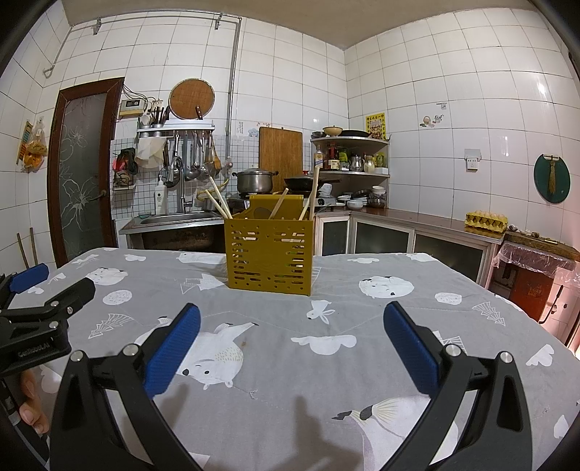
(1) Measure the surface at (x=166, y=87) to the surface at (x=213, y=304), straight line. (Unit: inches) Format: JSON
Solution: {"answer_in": 70.3}
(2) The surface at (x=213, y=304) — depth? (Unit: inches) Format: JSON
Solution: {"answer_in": 13.1}
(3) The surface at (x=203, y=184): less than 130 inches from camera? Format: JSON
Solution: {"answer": true}
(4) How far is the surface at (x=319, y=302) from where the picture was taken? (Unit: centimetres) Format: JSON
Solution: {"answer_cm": 34.8}
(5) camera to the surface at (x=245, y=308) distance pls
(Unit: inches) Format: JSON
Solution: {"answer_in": 13.0}
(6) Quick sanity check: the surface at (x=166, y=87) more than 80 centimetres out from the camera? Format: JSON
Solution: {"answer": true}
